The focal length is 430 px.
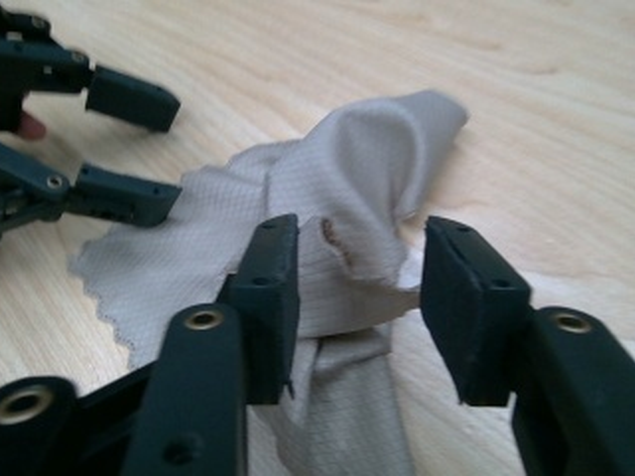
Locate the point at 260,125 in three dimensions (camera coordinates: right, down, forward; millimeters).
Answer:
(-29, -58, 225)

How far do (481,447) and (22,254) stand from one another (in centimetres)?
20.7

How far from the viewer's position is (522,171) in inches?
7.52

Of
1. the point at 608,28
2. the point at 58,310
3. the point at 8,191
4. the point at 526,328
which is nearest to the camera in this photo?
the point at 526,328

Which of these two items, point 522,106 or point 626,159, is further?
point 522,106

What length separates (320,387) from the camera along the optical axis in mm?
138

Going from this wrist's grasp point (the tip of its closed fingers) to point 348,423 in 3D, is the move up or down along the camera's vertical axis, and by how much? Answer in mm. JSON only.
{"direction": "down", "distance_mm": 50}

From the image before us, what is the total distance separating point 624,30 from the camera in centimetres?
23.1

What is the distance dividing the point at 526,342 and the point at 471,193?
13.0cm

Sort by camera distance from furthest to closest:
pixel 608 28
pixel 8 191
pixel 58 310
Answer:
pixel 608 28 > pixel 58 310 > pixel 8 191

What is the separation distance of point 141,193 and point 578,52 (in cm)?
23.2

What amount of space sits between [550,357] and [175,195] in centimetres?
16.2

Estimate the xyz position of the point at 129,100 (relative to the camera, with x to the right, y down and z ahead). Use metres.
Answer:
(-0.091, -0.067, 0.210)

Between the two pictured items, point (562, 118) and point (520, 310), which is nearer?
point (520, 310)

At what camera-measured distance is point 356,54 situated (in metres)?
0.246

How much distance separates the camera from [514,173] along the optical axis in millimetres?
191

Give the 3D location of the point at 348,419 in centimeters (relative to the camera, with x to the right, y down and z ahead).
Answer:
(0.9, 5.6, 13.2)

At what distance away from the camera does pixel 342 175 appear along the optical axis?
0.496 ft

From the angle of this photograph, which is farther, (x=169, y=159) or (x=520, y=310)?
(x=169, y=159)

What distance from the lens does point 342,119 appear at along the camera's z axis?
0.535ft

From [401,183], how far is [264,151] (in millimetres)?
73

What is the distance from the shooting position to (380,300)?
13.1 cm

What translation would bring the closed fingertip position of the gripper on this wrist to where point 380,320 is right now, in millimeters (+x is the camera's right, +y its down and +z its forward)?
(9, 20, 25)

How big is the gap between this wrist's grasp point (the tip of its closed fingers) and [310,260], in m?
0.016

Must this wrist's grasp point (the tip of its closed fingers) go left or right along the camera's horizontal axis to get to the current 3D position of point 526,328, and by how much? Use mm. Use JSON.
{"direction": "right", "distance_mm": 23}

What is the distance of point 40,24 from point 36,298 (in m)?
0.121

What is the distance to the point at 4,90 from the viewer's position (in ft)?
0.607
